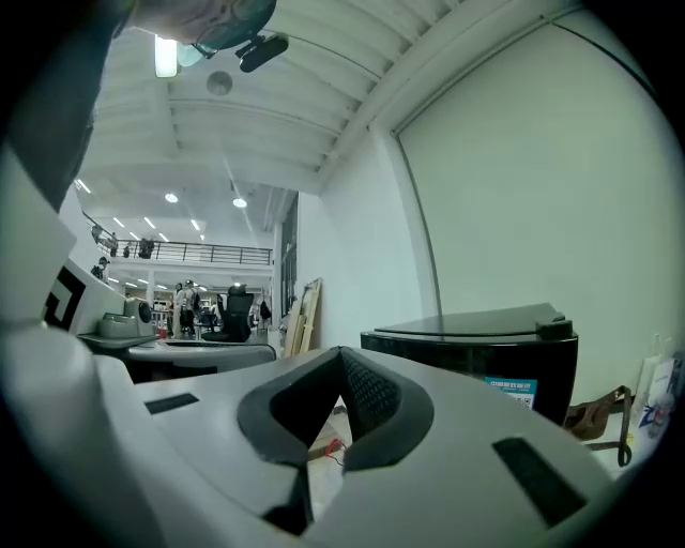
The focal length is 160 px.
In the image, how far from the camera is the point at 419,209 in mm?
1050

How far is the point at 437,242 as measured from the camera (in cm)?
94.5

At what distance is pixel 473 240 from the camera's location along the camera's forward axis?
0.746 meters

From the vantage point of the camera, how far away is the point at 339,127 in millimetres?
1475

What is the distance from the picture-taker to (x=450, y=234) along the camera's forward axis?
871mm

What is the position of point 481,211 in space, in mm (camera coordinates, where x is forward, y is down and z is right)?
(702, -328, 762)

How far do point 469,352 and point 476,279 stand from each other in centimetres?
77.8

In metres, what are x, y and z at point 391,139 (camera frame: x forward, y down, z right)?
(1.209, -1.203, 0.442)

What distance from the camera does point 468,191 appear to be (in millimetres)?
758

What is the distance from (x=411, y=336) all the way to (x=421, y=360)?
0.051m

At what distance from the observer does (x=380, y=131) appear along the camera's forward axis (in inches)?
47.43

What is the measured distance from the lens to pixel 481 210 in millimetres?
702

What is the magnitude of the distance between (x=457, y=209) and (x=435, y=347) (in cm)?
95.4

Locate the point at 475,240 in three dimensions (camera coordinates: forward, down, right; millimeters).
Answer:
(736, -168, 731)

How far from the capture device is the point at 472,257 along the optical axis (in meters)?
0.751

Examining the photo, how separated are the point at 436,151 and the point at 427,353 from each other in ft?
4.354

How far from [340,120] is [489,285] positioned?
2027 millimetres
